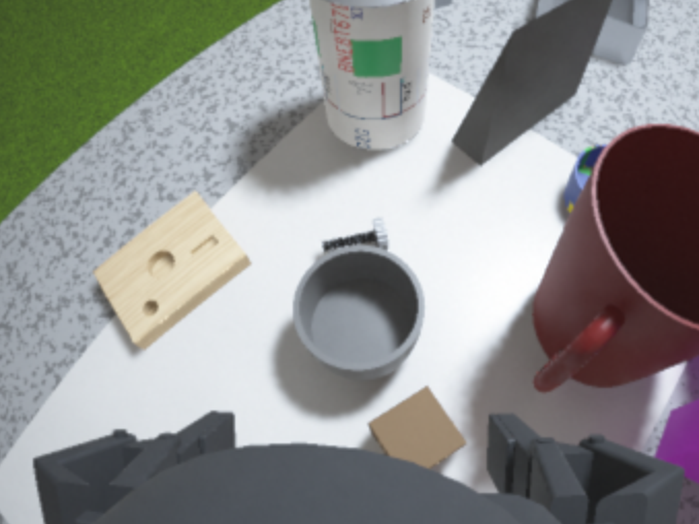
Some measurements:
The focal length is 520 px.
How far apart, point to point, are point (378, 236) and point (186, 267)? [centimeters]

11.1 centimetres.

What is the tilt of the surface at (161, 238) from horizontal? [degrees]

0 degrees.

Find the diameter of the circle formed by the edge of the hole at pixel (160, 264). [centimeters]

1.8 centimetres.

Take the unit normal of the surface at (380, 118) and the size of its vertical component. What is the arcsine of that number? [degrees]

0 degrees.

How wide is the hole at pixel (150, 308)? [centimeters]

1.0 centimetres.

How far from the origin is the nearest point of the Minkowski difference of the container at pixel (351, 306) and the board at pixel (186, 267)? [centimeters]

4.6 centimetres.

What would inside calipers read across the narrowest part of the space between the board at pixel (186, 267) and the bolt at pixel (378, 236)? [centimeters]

4.3 centimetres.

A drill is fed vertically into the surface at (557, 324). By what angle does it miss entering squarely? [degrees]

86 degrees.

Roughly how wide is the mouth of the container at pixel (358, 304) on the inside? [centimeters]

5.7 centimetres.

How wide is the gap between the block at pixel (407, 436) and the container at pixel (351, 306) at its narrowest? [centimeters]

1.7 centimetres.

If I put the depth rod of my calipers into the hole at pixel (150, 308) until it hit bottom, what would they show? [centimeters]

0.9 centimetres.

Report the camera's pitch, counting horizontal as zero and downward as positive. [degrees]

64 degrees.

